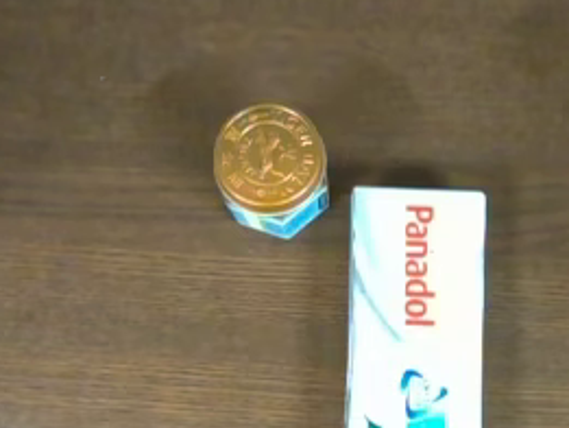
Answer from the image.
### how far away is the white Panadol box at column 413, row 420 from the camera in this shot
25.4 cm

### 7.8 cm of clearance, enough for the gold lid at column 269, row 153? (yes/no)
yes

